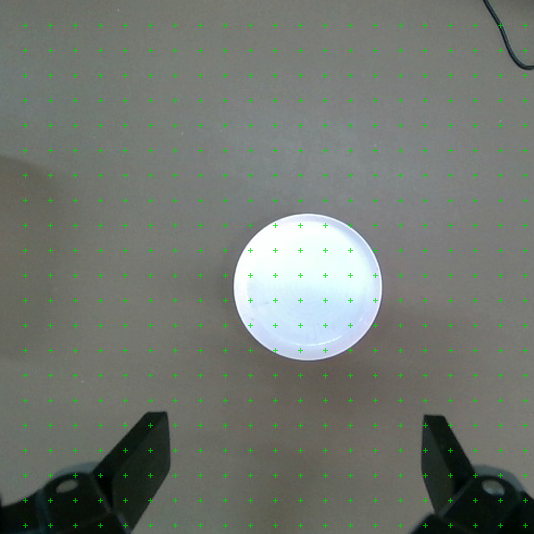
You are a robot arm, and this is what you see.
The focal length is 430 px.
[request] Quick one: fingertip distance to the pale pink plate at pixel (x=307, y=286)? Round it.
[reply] 0.39 m
